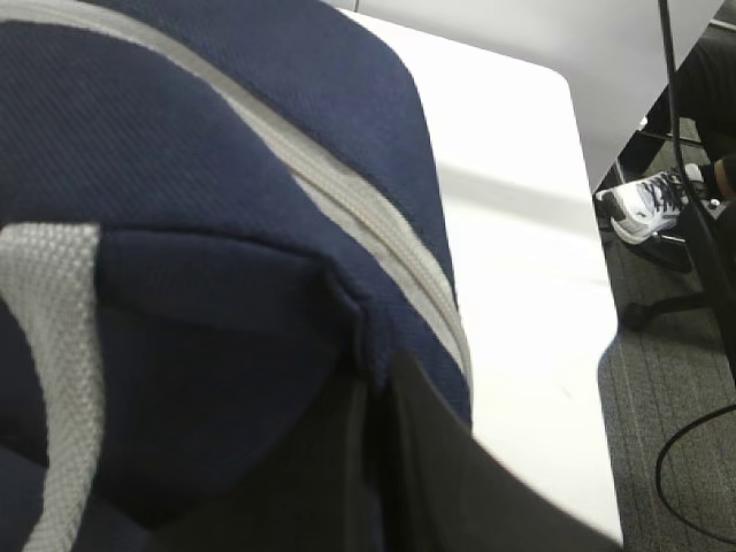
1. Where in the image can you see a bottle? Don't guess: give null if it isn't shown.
null
2. At which pixel can you see the lunch bag, and how far away, in inches? Don't guess: give null if it isn't shown.
(208, 173), 3.9 in
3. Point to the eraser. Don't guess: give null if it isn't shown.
null
